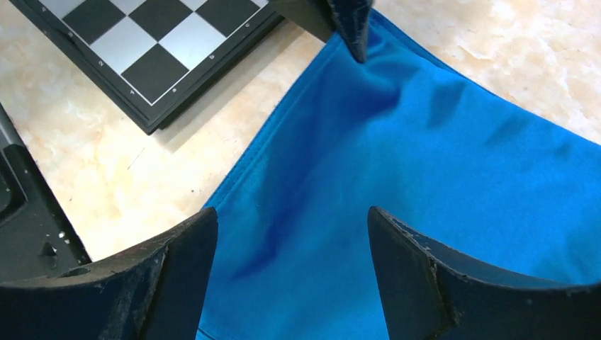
Depth comparison of the surface at (257,51) and the surface at (152,311): the farther is the surface at (257,51).
The depth of the surface at (120,228) is 20.4 cm.
Of the pair the surface at (220,175) and the surface at (377,251), the one farther out is the surface at (220,175).
In this image, the depth of the surface at (475,225) is roughly 19.8 cm.
